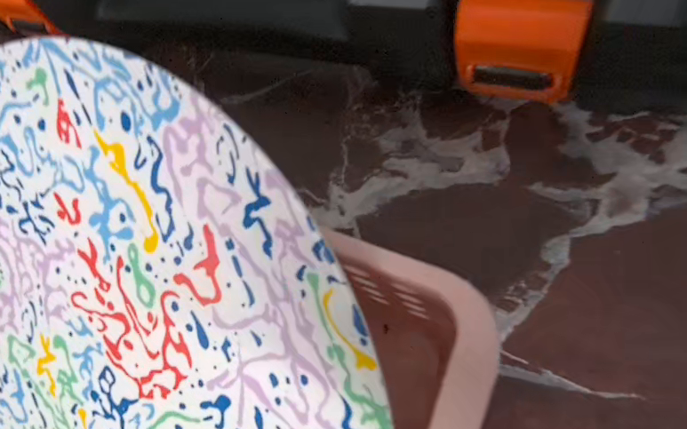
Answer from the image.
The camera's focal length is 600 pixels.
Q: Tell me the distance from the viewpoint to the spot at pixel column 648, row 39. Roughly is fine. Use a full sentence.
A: The depth of the spot at pixel column 648, row 39 is 19 cm.
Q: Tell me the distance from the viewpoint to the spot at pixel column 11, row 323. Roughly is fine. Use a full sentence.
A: The depth of the spot at pixel column 11, row 323 is 23 cm.
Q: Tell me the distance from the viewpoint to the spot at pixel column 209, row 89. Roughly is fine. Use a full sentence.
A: The depth of the spot at pixel column 209, row 89 is 30 cm.
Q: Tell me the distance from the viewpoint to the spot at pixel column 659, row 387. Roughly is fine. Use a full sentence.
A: The depth of the spot at pixel column 659, row 387 is 23 cm.
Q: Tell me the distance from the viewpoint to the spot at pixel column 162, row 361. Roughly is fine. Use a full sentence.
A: The depth of the spot at pixel column 162, row 361 is 20 cm.
